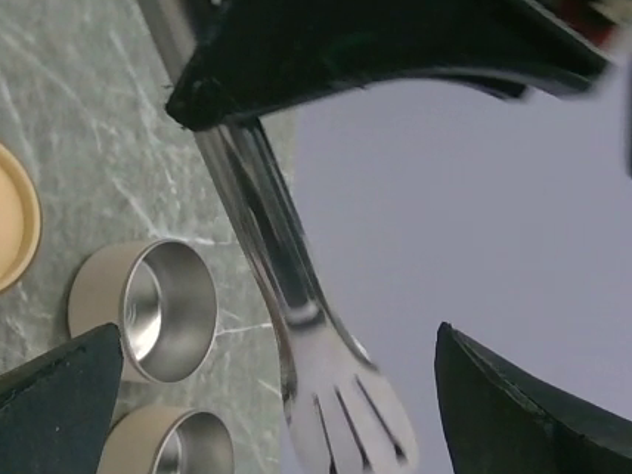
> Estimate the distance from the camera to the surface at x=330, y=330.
8 inches
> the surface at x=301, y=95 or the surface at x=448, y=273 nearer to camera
the surface at x=301, y=95
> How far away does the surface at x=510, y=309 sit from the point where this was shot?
26 inches
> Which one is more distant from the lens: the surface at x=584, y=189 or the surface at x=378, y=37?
the surface at x=584, y=189
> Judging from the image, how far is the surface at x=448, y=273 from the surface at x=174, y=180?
13 inches
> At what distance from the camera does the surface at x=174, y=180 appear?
22 inches
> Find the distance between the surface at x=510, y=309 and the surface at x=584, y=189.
6 inches
